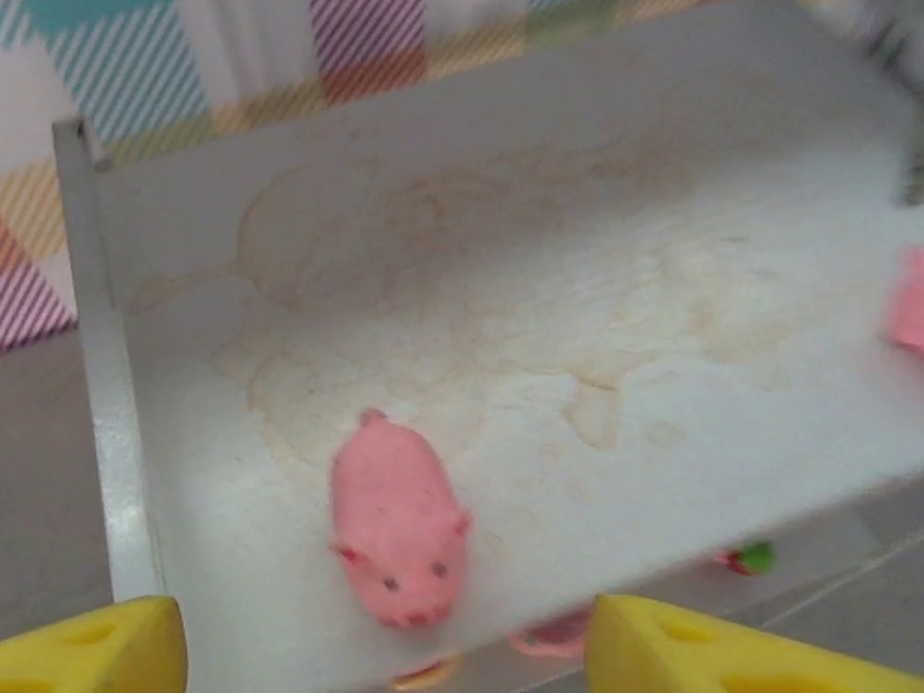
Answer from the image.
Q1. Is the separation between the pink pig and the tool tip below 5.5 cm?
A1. no

